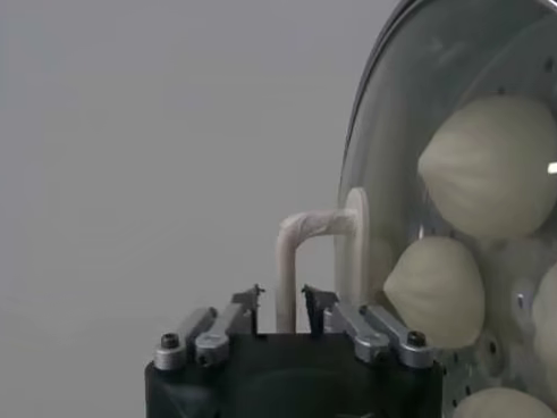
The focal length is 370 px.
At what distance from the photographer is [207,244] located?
1.725 ft

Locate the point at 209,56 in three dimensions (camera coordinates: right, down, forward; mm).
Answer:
(-106, -232, 563)

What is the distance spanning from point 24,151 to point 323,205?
0.442 meters

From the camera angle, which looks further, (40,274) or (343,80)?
(343,80)

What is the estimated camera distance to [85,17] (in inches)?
21.85

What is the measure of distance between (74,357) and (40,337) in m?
0.055

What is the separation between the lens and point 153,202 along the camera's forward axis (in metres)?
0.526

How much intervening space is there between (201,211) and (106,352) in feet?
0.755

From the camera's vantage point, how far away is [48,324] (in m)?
0.494

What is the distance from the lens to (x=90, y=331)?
496mm

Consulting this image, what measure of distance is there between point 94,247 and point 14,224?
12.1 centimetres

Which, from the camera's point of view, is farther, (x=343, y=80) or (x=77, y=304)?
(x=343, y=80)

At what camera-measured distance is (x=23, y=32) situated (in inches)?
21.42

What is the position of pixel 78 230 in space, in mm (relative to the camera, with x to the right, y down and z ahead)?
(-283, 30, 514)

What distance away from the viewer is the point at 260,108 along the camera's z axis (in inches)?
22.00

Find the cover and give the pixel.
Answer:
[431,67]

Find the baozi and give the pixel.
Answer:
[490,165]

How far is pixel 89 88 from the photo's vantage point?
542 millimetres
